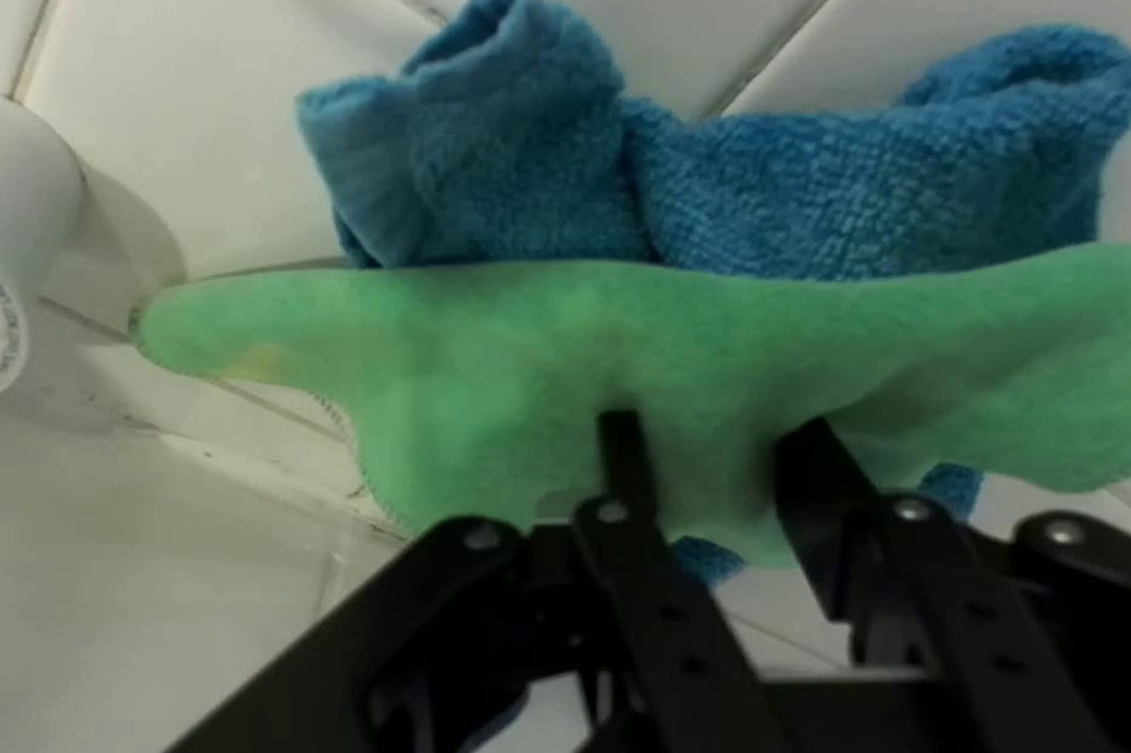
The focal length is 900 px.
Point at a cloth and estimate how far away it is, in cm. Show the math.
Location: (766, 193)
Opposite edges: (298, 120), (1118, 142)
Size in pixels = √((1118 - 298)² + (142 - 120)²) = 820 px
Real size ≈ 14.0 cm
Depth = focal length · real size / size in pixels = 900 · 14.0 / 820 = 15.4 cm
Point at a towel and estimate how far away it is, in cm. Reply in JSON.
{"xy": [692, 359], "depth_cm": 14.8}
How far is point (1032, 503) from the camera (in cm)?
25.2
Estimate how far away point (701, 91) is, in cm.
17.0
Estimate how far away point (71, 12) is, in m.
0.162
